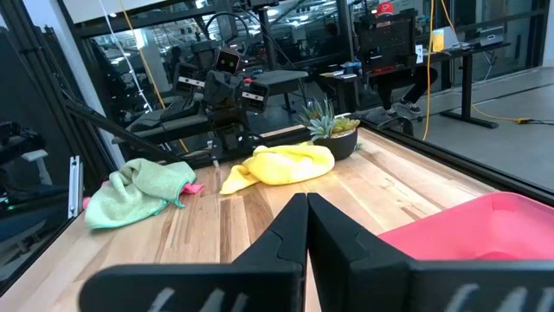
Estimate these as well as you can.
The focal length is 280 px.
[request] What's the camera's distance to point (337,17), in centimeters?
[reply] 332.3 cm
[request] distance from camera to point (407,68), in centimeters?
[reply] 253.6 cm
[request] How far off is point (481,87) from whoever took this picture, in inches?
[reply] 164.0 in
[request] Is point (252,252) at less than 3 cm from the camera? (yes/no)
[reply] no
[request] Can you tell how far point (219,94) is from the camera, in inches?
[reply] 21.9 in
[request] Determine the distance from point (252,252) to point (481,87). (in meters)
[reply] 5.199 m
